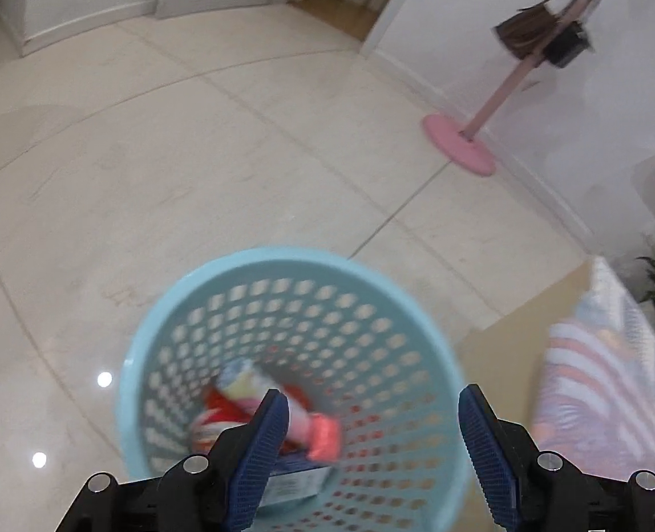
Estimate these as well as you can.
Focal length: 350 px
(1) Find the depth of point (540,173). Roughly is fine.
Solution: 1.39 meters
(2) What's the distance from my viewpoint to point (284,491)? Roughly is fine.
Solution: 0.34 meters
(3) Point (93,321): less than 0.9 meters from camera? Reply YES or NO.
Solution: YES
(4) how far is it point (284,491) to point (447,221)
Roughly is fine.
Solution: 0.87 meters
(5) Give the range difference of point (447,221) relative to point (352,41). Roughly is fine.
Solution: -0.69 meters
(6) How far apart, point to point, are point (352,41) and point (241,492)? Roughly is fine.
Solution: 2.09 meters
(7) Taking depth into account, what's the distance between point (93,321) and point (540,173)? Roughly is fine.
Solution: 1.72 meters
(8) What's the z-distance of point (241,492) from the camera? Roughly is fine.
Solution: 0.07 meters
